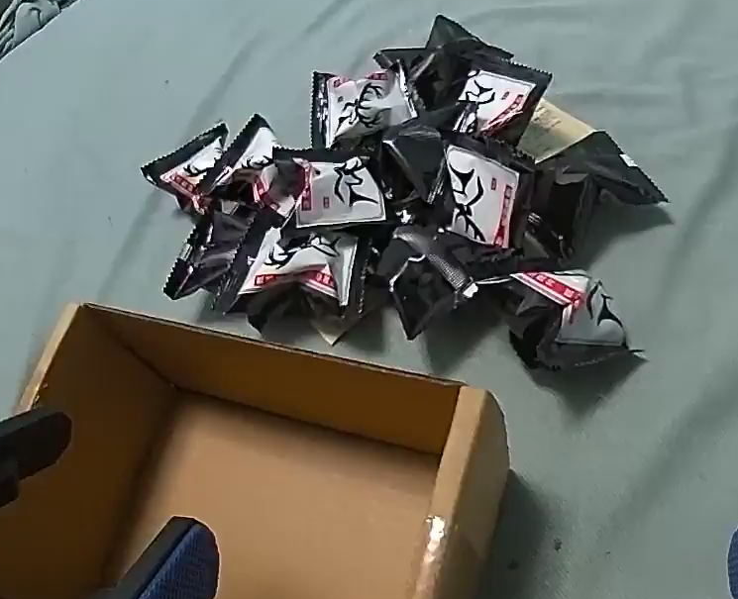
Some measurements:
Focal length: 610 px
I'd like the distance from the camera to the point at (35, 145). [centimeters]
approx. 47.7 centimeters
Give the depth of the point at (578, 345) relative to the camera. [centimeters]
approx. 21.8 centimeters
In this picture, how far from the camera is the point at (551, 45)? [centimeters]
approx. 36.0 centimeters
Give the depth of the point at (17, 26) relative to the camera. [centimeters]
approx. 67.3 centimeters
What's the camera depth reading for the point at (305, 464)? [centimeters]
approx. 24.6 centimeters
